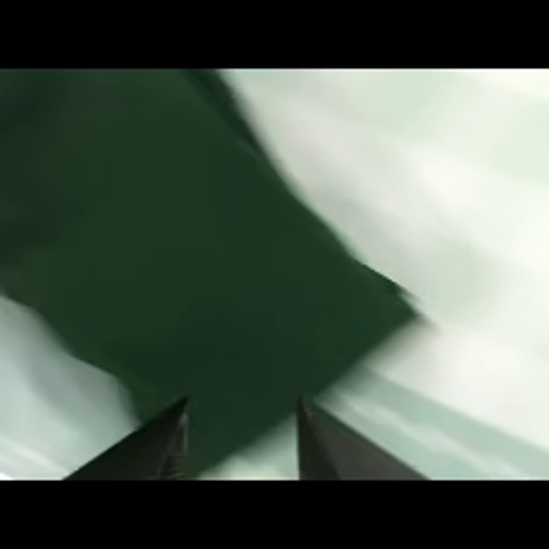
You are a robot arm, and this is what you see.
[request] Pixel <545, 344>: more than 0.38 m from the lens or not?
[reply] no
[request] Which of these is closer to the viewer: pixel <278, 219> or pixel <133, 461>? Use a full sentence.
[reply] For pixel <278, 219> versus pixel <133, 461>, closer to the camera is pixel <133, 461>.
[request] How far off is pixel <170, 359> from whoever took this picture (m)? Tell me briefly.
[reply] The camera is separated from pixel <170, 359> by 0.323 m.
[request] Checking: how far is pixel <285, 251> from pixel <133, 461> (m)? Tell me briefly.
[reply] Pixel <285, 251> and pixel <133, 461> are 0.182 m apart.
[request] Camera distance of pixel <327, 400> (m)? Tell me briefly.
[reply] Judging by eye, pixel <327, 400> is 0.299 m from the camera.
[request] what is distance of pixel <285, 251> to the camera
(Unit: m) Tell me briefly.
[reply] From the lens, pixel <285, 251> is about 0.302 m away.
